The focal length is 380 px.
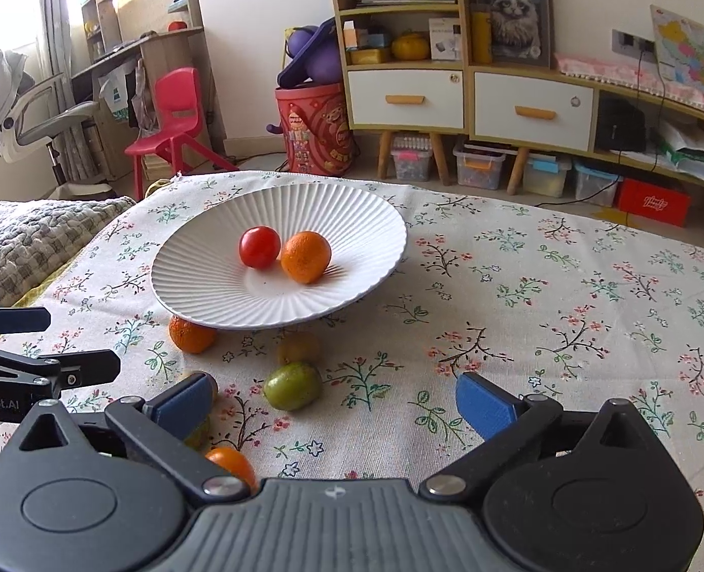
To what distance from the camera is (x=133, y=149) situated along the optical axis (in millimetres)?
1225

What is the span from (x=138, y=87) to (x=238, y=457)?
5.553 feet

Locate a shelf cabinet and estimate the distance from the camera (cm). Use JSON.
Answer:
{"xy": [403, 45], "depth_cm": 104.2}

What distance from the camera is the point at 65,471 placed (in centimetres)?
4.7

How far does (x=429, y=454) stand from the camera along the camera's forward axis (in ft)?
0.611

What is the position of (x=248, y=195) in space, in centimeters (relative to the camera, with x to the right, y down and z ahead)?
(-10.7, -9.4, 37.5)

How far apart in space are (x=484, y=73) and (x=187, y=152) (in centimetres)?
126.7

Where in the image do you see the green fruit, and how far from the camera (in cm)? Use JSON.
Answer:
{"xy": [292, 386], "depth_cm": 20.7}

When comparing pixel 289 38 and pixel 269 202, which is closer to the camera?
pixel 269 202

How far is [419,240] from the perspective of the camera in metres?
0.352

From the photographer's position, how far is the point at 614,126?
85.0 centimetres

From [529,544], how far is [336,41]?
129.1 cm

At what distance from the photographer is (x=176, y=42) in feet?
4.331

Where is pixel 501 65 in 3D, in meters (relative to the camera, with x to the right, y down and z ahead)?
(0.464, -0.670, 0.942)

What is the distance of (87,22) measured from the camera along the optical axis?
4.741 feet

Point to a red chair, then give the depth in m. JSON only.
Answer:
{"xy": [170, 116], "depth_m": 1.344}

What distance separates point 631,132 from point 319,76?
3.371ft

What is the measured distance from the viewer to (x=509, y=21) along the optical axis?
3.080 feet

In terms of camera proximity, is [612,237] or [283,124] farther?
[283,124]

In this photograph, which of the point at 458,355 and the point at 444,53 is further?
the point at 444,53

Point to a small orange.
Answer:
(232, 463)
